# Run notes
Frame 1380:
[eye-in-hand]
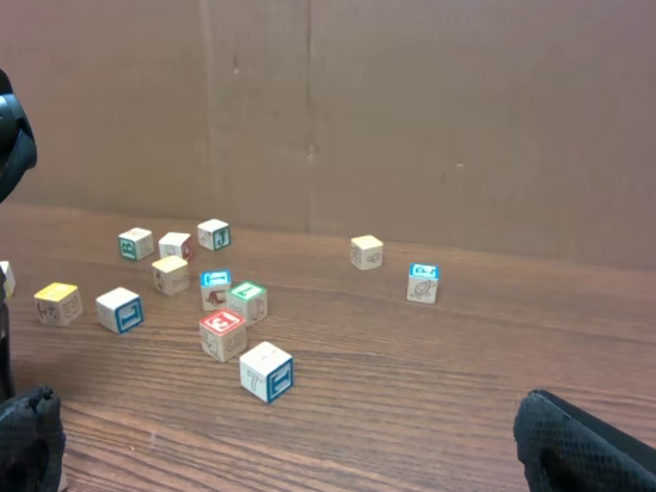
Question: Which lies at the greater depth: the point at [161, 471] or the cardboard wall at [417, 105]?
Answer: The cardboard wall at [417, 105] is more distant.

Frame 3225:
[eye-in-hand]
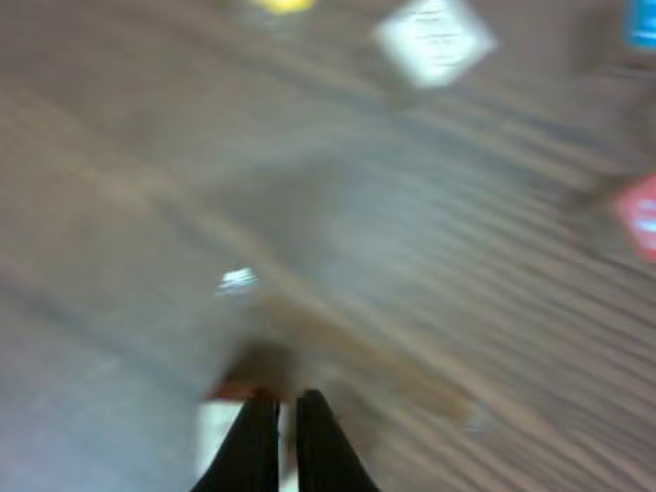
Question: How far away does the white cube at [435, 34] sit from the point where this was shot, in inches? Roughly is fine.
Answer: About 8 inches.

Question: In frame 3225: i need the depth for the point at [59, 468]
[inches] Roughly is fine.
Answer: Estimated at 8 inches.

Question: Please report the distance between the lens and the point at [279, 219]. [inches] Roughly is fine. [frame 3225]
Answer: Roughly 8 inches from the viewpoint.

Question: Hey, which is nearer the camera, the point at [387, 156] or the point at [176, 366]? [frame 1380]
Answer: The closer one is the point at [176, 366].

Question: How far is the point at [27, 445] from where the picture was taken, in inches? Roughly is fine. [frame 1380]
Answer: 3 inches from the camera.

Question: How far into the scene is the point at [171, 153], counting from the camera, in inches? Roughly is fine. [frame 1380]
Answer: Roughly 26 inches from the viewpoint.

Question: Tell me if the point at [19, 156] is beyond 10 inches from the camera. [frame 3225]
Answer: No

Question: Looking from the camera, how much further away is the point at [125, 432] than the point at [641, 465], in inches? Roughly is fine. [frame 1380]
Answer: Close to 10 inches.

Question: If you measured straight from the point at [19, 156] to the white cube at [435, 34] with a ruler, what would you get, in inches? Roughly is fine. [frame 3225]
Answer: The distance is about 8 inches.

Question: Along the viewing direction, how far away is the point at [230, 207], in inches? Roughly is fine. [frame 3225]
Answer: I'd estimate 8 inches.

